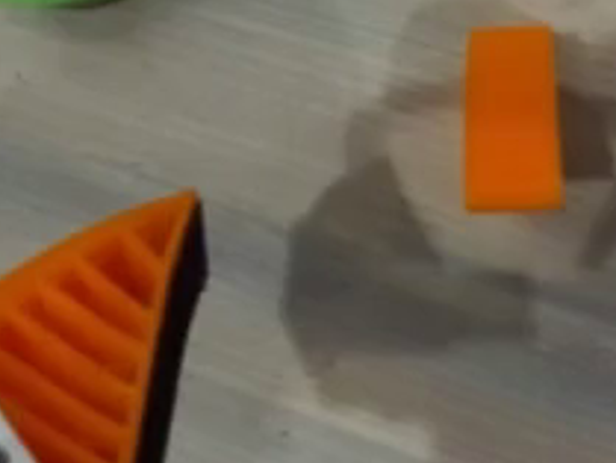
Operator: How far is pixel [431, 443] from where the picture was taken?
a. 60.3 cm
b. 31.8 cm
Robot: b.
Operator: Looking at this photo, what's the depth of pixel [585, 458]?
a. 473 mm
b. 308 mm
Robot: b.
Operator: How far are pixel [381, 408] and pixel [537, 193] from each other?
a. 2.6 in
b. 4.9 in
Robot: b.
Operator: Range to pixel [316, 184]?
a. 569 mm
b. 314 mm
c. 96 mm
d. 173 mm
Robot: b.
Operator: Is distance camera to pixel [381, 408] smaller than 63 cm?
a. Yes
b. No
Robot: a.
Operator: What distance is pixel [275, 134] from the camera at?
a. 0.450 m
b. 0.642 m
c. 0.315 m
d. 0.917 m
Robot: c.
